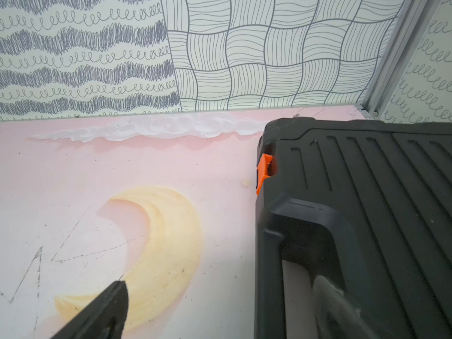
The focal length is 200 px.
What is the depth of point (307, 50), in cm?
36.4
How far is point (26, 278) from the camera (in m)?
0.20
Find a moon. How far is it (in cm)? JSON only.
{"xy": [160, 275], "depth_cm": 19.1}
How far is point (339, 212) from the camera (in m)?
0.14
